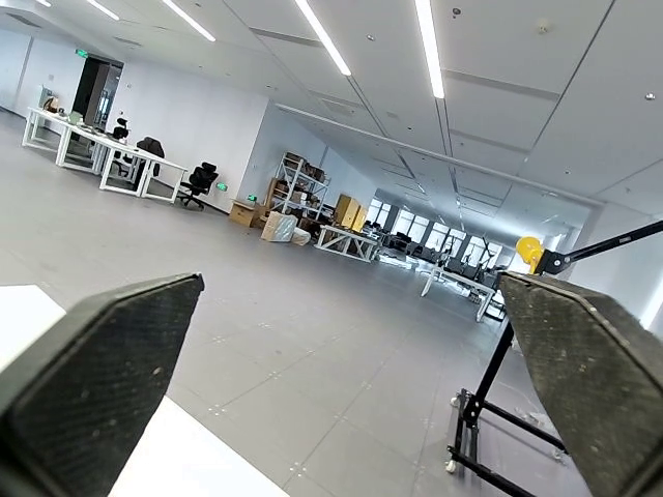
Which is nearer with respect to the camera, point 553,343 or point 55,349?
point 55,349

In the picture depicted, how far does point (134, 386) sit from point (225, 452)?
0.49 m

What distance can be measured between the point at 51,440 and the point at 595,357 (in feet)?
0.33

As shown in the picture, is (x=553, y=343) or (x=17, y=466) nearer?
(x=17, y=466)

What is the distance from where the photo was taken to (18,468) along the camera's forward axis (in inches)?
1.89

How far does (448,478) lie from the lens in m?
1.59

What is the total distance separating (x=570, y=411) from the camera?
0.227 ft

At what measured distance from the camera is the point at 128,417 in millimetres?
70

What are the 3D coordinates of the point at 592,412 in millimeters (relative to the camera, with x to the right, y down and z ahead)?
(50, 30, 64)

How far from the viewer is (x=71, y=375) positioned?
5.5 cm

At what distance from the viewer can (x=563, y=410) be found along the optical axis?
7.1 cm

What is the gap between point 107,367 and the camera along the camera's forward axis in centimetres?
6.3

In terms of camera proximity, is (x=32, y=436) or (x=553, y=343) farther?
(x=553, y=343)

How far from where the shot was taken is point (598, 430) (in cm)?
6.2

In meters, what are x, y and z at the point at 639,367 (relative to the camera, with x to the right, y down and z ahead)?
(0.052, 0.018, 0.054)

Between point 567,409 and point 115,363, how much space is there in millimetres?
98

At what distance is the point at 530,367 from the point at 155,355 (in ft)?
0.32

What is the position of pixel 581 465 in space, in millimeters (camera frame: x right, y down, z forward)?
(51, 43, 67)

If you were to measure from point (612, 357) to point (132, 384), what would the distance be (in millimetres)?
99

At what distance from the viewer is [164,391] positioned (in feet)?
0.28
